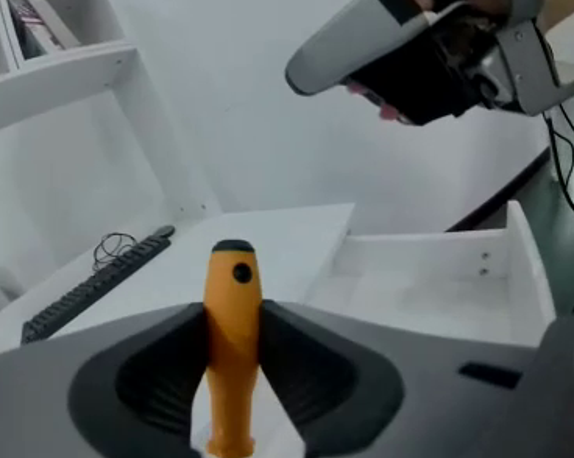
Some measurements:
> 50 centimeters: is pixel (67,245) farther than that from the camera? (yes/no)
Yes
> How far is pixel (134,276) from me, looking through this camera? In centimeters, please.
Pixel (134,276) sits about 47.3 centimeters away.
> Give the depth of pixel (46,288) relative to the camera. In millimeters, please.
It's about 411 millimeters away.
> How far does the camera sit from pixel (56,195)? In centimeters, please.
Close to 67.3 centimeters.
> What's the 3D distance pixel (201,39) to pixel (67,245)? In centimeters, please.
Close to 102.9 centimeters.
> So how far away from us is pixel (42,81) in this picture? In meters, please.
0.267 meters, roughly.
